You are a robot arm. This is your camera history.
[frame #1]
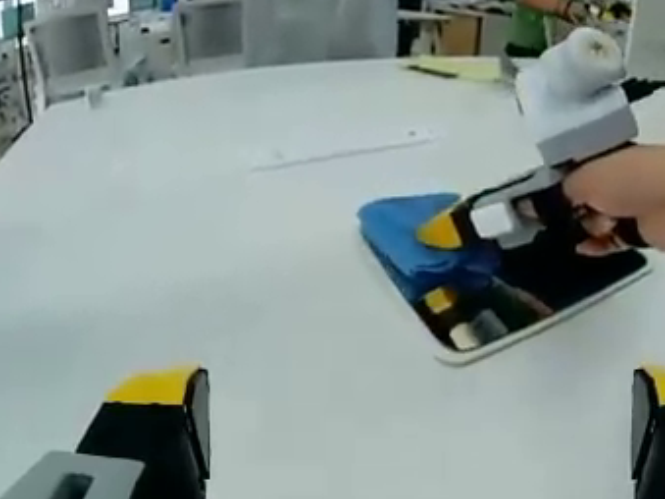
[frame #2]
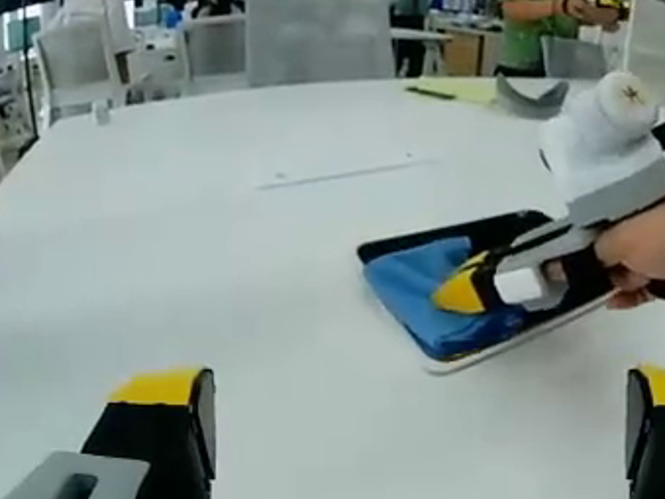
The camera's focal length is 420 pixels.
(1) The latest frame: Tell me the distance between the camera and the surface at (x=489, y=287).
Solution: 0.259 m
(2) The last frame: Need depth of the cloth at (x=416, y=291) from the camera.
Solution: 0.313 m
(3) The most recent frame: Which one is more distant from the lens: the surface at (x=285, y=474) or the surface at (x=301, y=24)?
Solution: the surface at (x=301, y=24)
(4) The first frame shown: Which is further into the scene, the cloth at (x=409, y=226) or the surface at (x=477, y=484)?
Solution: the cloth at (x=409, y=226)
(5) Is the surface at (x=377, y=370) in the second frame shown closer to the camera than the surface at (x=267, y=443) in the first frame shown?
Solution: no
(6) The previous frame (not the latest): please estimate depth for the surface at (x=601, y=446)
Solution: 0.184 m
